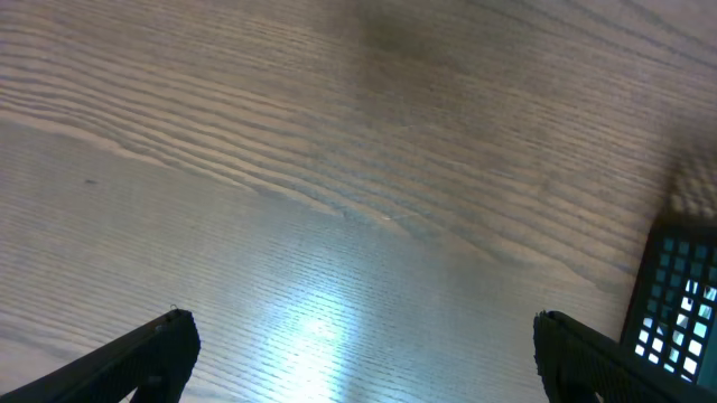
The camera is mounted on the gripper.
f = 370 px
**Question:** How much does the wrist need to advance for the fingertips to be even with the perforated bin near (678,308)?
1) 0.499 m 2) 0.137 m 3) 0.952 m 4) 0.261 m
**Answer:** 2)

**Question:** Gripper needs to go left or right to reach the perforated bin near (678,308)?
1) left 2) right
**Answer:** 2)

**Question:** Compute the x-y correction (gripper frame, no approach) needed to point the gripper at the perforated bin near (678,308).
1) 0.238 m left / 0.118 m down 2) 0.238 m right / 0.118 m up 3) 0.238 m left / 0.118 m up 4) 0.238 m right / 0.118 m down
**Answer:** 4)

